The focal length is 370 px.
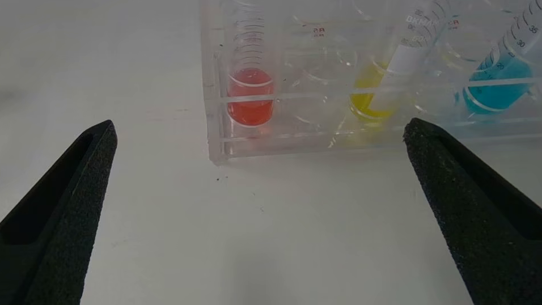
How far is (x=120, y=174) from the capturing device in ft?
0.755

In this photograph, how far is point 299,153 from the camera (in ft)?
0.815

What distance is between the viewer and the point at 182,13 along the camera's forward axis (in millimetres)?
290

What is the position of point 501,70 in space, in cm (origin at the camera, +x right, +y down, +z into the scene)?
(13.2, -4.8, 22.2)

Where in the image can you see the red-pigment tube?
[249,90]

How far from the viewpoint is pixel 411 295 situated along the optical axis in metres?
0.219

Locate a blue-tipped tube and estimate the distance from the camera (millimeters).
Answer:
(497, 87), 229 millimeters

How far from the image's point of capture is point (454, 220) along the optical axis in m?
0.097

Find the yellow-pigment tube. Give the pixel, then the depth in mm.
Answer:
[384,92], 223 mm

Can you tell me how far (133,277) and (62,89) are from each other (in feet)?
0.478

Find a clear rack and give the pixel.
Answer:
(384, 138)

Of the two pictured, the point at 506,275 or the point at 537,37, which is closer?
the point at 506,275

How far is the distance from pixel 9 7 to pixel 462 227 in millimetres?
349

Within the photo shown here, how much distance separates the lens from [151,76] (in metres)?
0.263

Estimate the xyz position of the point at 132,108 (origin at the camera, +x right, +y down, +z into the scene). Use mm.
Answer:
(-99, -31, 250)

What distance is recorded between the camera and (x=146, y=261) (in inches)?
8.27

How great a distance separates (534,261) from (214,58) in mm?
239

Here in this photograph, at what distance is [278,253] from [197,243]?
1.92 inches

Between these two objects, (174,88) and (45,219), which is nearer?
(45,219)

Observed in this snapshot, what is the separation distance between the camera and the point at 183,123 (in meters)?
0.249

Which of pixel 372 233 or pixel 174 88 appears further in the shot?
pixel 174 88
